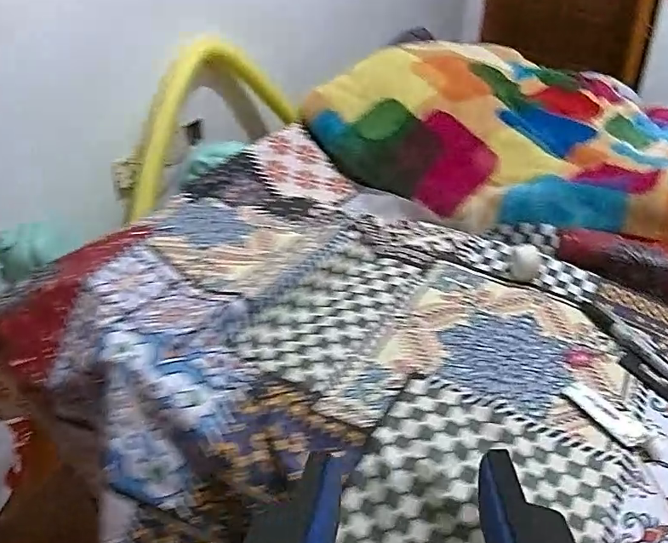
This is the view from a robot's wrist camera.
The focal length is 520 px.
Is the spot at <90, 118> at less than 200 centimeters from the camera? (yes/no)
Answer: yes
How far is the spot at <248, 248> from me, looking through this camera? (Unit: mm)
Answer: 565 millimeters
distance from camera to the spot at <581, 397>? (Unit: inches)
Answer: 15.7 inches
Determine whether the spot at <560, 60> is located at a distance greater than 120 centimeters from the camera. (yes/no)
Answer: yes
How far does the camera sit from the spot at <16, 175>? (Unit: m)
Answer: 0.998 meters
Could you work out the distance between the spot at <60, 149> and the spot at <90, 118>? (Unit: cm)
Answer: 10.3 centimeters
